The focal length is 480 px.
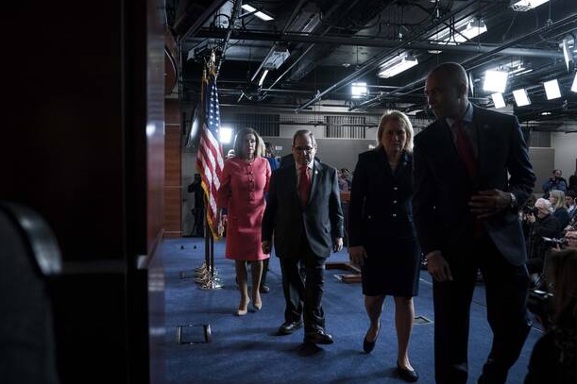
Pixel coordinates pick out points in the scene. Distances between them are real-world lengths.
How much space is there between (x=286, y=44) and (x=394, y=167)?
5.81 meters

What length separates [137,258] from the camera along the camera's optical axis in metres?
0.81

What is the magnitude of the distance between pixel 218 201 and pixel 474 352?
2.41 metres

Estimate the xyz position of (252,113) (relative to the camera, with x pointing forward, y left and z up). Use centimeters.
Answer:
(1544, 115, 251)

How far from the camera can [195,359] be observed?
10.6 ft

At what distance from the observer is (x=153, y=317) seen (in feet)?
2.97

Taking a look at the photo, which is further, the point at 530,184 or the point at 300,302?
the point at 300,302

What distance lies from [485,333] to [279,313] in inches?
69.5

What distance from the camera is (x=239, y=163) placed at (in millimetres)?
4281

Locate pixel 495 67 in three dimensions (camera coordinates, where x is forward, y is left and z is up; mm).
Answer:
(11970, -5125, 3090)

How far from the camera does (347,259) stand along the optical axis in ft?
26.1

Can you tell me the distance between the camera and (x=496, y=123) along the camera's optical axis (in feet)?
6.59

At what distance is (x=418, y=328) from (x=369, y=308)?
1.09m

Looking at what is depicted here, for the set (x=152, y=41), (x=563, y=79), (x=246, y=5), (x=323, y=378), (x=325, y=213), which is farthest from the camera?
(x=563, y=79)

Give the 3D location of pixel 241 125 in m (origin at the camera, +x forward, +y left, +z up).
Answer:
(15.24, 1.50, 2.12)

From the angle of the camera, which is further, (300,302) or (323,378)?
(300,302)

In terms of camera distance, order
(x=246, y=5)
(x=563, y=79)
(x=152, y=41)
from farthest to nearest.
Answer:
1. (x=563, y=79)
2. (x=246, y=5)
3. (x=152, y=41)

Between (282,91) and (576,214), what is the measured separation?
784cm

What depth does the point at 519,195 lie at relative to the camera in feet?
6.55

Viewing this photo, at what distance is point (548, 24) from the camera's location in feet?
22.0

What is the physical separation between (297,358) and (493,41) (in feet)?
26.2

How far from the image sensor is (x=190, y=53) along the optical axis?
976 cm

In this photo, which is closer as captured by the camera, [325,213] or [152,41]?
[152,41]
